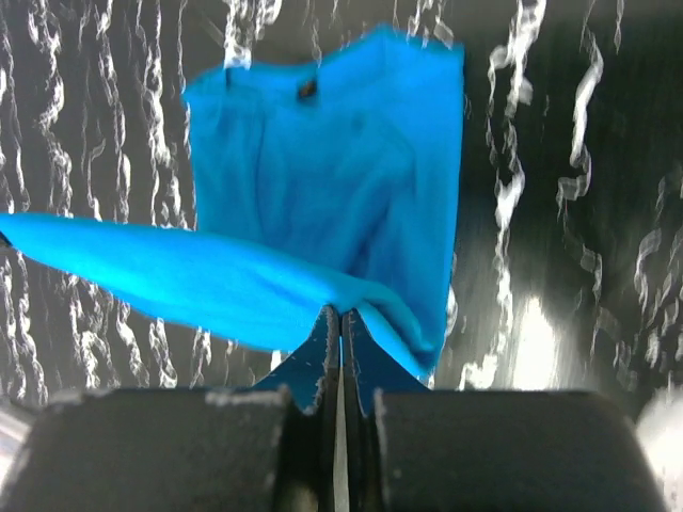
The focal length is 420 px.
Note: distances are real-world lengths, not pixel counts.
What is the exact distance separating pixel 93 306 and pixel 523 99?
508mm

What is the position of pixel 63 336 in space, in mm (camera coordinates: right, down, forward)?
(-373, 100, 546)

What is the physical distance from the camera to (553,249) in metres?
0.266

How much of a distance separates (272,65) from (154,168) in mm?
166

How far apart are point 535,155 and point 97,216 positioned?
17.50 inches

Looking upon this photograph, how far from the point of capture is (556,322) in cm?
27.4

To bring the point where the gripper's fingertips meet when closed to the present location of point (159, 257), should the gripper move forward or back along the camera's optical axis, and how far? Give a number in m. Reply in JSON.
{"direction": "forward", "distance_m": 0.030}

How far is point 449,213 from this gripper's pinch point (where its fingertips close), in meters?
0.161

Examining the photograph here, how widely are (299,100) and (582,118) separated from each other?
0.195 metres

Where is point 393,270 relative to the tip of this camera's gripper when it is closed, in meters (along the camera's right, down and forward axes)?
(0.036, -0.012, 0.157)

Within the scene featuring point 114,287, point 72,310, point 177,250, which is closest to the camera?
point 177,250

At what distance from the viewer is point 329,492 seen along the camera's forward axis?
7.2 cm

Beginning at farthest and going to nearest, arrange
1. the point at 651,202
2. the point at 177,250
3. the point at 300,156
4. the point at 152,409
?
the point at 300,156
the point at 651,202
the point at 177,250
the point at 152,409

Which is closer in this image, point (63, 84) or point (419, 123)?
point (419, 123)

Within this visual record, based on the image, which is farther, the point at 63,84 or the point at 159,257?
the point at 63,84

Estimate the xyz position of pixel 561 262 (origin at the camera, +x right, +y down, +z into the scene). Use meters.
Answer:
(0.138, 0.001, 0.265)

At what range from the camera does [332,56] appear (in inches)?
11.97

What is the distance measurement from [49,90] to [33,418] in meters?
0.492

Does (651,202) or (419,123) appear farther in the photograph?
(419,123)

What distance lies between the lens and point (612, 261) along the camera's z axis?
9.95 inches

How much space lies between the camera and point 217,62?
349 millimetres

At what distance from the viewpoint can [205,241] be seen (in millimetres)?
164

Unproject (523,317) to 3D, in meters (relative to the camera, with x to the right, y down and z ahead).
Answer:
(0.121, 0.039, 0.283)

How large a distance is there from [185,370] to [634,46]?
466 millimetres

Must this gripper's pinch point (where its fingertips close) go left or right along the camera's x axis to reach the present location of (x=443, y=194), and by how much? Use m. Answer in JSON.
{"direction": "right", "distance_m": 0.068}

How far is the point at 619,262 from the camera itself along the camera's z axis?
251 mm

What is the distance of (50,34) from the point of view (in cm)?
43.5
